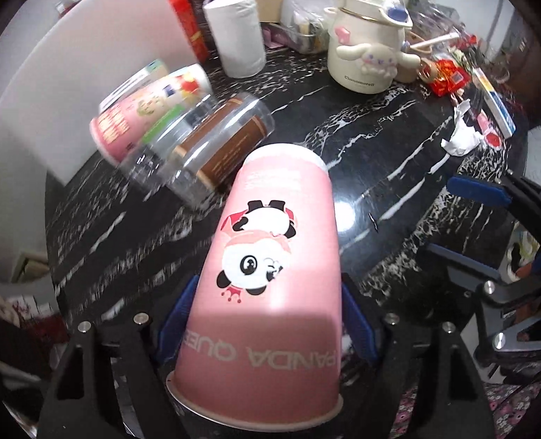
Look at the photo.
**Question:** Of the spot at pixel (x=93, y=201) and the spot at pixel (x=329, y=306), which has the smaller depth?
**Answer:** The spot at pixel (x=329, y=306)

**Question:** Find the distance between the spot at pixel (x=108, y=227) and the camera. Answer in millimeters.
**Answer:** 239 millimetres

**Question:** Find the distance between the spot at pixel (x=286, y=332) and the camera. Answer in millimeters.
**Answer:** 68 millimetres

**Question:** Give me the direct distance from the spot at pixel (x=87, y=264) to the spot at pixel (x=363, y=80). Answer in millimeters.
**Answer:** 462 millimetres

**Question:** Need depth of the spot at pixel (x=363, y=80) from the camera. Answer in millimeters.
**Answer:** 214 millimetres

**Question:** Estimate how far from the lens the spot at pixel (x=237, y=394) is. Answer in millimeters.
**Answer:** 53 millimetres

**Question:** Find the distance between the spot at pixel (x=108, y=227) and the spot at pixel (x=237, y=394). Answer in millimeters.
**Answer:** 288 millimetres

